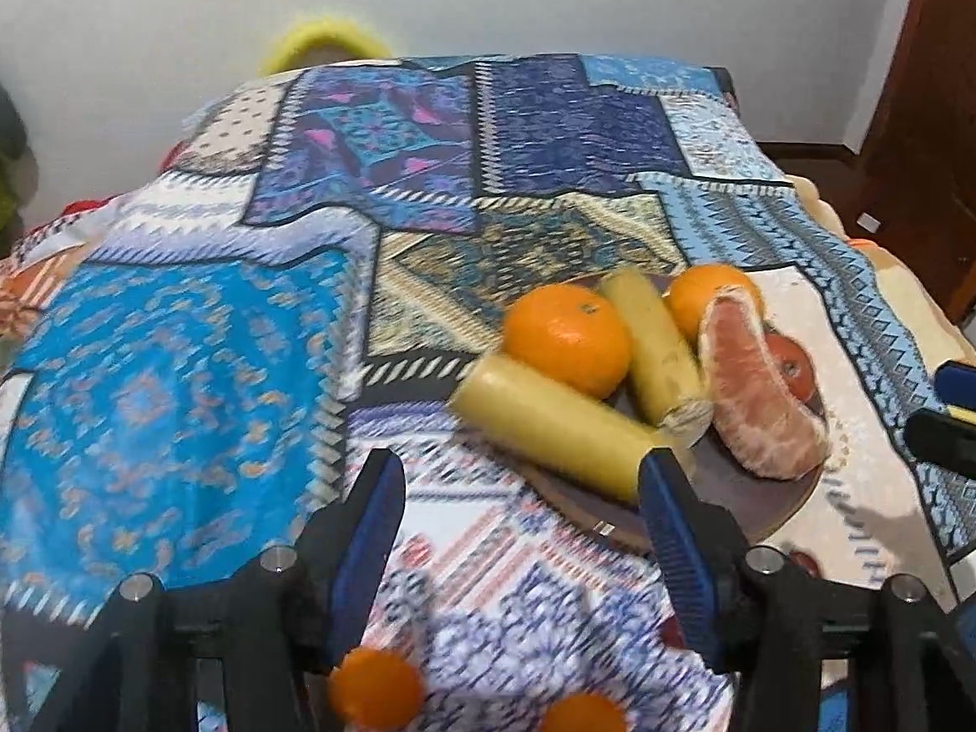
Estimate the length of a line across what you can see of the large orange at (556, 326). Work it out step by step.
Physical size ~ 6.6 cm
Endpoints: (512, 305), (630, 363)
Size in the image = sqrt((630 - 512)**2 + (363 - 305)**2) = 131 px
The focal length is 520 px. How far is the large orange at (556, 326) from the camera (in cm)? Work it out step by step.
Depth = focal length * physical size / size in the image = 520 * 6.6 / 131 = 26.2 cm
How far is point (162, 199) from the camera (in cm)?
34.5
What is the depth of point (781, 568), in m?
0.068
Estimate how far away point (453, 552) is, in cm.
21.2
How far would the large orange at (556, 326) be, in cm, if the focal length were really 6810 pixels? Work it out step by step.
Depth = focal length * physical size / size in the image = 6810 * 6.6 / 131 = 343.1 cm
